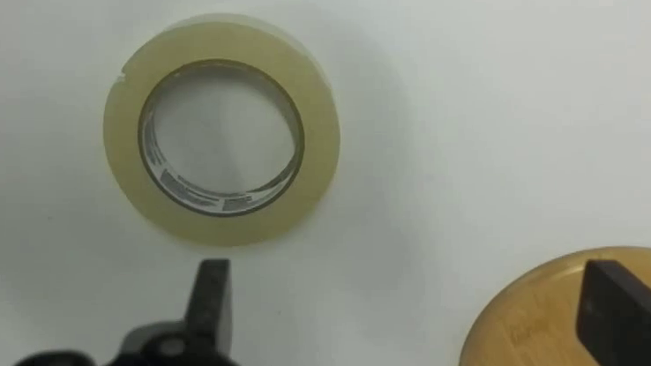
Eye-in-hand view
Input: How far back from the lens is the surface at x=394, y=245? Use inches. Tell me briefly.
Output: 14.4 inches.
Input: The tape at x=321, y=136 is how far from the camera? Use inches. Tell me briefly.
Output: About 12.5 inches.
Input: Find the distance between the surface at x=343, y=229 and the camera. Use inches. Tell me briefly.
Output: Roughly 14.2 inches.
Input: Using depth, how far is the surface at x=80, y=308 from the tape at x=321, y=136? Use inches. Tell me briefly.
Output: 7.3 inches or so.
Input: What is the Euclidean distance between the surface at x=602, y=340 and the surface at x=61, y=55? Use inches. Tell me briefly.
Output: That's roughly 10.8 inches.
